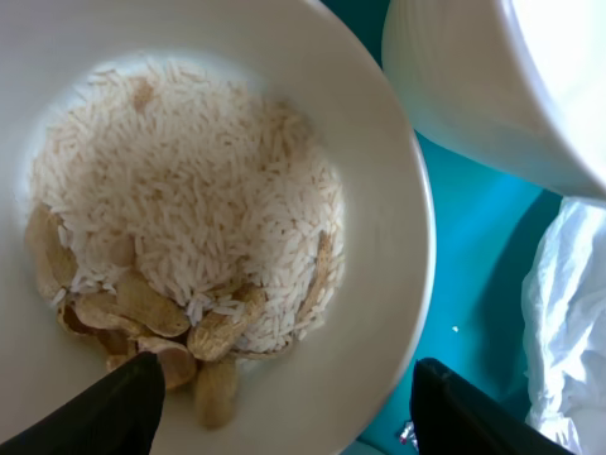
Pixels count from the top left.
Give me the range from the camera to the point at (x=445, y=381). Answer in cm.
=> about 8.0cm
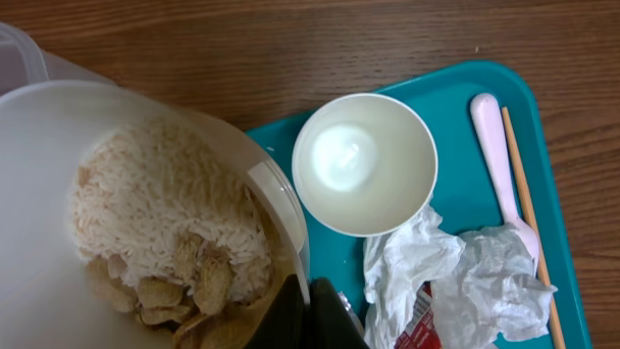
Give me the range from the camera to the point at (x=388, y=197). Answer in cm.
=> about 21.6cm
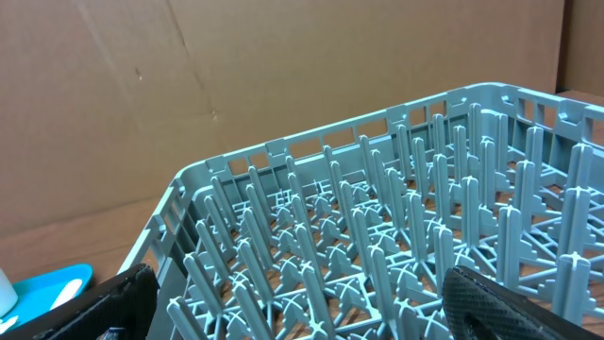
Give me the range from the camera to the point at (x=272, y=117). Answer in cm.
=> about 59.2cm
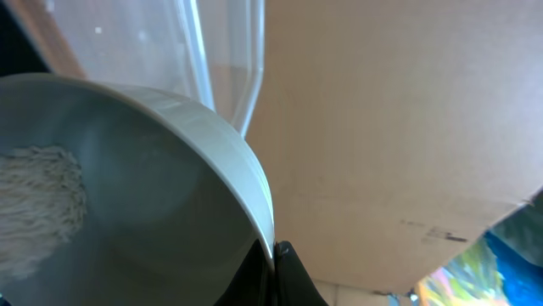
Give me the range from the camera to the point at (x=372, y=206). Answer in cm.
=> about 83.7cm
